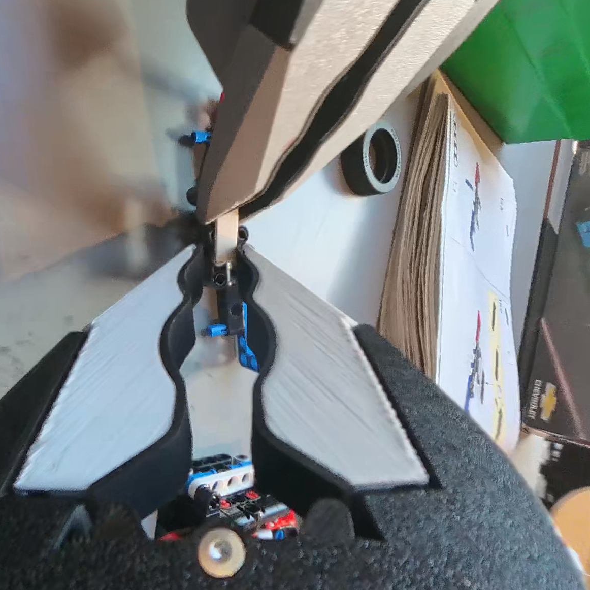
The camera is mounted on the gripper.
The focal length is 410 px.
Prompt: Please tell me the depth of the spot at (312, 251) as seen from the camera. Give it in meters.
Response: About 0.225 m from the camera.

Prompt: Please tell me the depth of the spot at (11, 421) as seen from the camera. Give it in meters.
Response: About 0.065 m from the camera.

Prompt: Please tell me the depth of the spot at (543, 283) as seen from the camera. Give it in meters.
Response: About 0.573 m from the camera.

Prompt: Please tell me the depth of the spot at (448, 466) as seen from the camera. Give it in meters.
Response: About 0.072 m from the camera.

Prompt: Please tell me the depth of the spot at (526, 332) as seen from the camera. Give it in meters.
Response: About 0.560 m from the camera.

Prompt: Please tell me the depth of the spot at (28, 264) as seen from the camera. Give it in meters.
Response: About 0.117 m from the camera.

